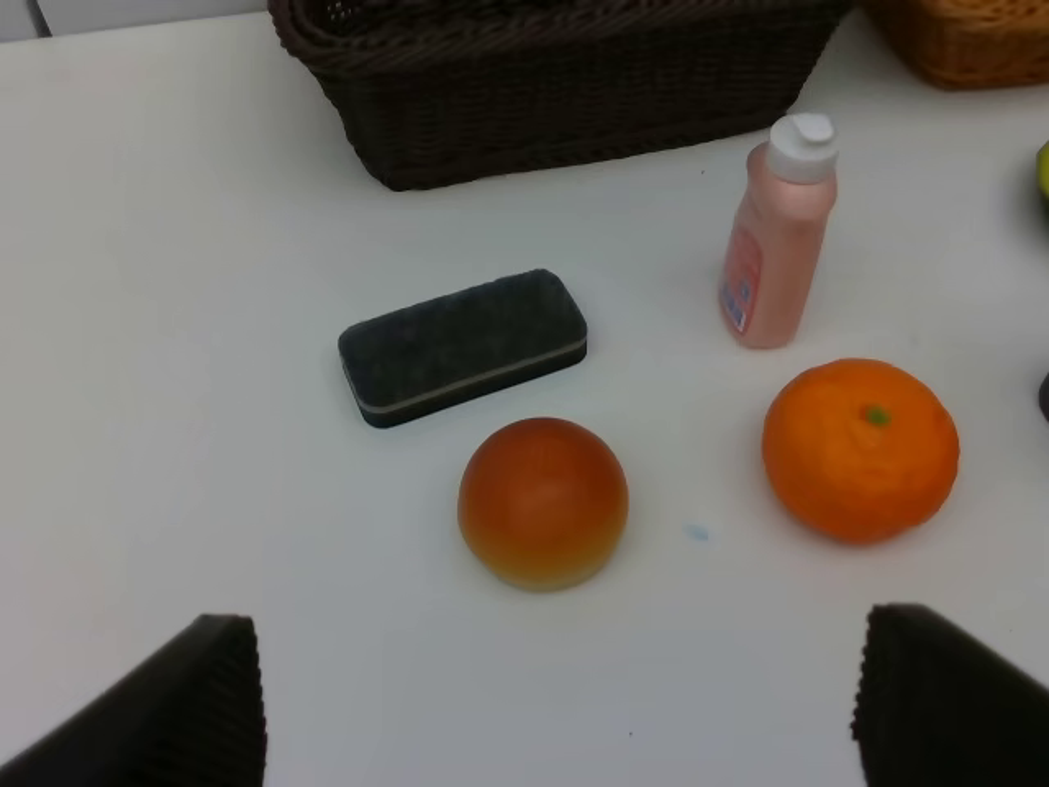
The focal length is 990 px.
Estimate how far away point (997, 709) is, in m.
0.093
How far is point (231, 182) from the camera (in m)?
0.512
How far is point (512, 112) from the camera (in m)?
0.472
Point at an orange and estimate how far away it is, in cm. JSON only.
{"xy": [861, 451], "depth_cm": 35.1}
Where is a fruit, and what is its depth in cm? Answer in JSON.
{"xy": [541, 500], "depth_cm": 33.8}
